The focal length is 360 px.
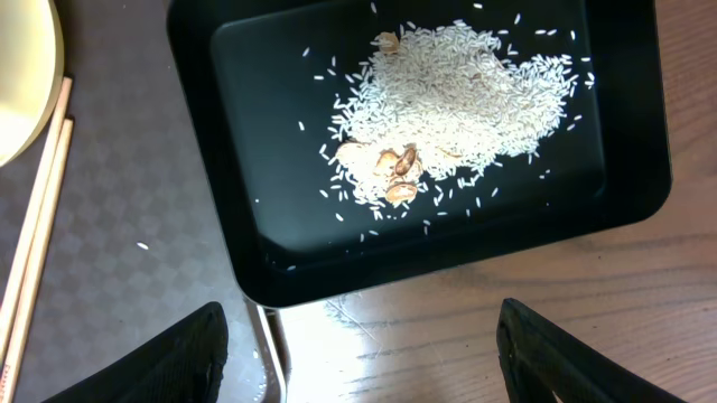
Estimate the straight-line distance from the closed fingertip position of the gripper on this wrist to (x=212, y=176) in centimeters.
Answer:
14.5

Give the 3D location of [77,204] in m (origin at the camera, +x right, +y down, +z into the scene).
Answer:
(-0.181, 0.003, 0.235)

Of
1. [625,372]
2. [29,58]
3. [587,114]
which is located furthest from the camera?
[587,114]

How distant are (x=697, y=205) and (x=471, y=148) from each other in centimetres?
18.5

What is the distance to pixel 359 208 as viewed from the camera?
9.82 inches

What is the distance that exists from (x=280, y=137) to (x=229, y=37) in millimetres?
70

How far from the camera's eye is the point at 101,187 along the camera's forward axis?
0.772ft

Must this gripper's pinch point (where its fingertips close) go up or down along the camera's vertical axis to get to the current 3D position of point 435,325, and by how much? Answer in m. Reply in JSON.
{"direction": "down", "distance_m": 0.058}

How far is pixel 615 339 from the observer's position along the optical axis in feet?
0.92

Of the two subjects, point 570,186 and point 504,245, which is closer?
point 504,245

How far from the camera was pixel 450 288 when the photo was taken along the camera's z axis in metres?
0.27

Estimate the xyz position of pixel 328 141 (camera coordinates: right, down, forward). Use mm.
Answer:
(-17, -39, 242)

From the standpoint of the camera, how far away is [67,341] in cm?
24.6

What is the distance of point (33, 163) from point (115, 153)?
5.2 centimetres

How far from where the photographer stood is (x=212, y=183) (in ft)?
0.67

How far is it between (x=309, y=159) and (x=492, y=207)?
0.433ft

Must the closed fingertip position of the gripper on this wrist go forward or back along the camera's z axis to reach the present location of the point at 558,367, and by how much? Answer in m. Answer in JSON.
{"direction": "back", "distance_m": 0.027}

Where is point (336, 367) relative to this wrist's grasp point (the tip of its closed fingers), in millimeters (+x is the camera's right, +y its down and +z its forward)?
(-13, 88, 170)

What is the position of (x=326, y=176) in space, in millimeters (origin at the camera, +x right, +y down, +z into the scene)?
(-19, -16, 245)

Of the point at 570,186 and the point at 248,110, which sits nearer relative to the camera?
the point at 248,110

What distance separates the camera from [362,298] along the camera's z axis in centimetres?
26.0

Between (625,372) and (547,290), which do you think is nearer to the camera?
(625,372)

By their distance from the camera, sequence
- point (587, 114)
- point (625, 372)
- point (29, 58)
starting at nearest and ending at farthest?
1. point (625, 372)
2. point (29, 58)
3. point (587, 114)

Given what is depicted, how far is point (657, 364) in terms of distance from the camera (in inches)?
11.30

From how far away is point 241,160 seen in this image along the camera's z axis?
239 millimetres

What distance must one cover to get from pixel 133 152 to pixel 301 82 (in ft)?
0.39

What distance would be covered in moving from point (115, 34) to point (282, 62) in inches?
4.11
